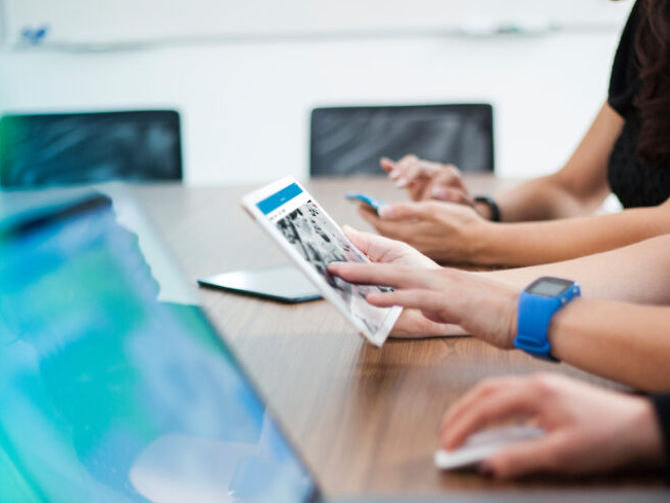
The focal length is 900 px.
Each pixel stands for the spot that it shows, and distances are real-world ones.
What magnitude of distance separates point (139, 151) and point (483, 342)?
1.79 m

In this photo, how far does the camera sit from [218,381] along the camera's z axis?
2.25 feet

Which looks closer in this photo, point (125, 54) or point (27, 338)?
point (27, 338)

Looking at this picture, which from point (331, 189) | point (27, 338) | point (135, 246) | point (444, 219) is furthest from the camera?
point (331, 189)

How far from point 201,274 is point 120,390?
26.9 inches

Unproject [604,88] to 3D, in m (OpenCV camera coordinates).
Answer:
(1.08, -0.65, 3.57)

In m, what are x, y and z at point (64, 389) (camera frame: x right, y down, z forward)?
(-0.17, 0.09, 0.58)

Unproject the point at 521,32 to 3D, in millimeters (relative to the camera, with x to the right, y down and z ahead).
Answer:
(736, -863, 3531)

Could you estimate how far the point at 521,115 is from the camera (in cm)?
364

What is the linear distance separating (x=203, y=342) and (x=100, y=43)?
129 inches

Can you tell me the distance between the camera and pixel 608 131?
1.84 m

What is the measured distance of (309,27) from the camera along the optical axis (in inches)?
143

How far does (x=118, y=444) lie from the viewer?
2.08ft

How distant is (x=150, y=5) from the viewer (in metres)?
3.69

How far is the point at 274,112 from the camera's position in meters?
3.77

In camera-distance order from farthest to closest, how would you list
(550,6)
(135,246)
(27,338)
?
1. (550,6)
2. (135,246)
3. (27,338)

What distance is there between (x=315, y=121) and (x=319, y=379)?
173 cm

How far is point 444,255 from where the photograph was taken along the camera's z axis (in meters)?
1.36

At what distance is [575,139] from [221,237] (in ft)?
7.87

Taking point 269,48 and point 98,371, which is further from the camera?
point 269,48

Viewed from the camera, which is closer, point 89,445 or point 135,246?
point 89,445

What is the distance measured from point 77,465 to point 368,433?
231 mm

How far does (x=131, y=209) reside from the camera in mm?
1002
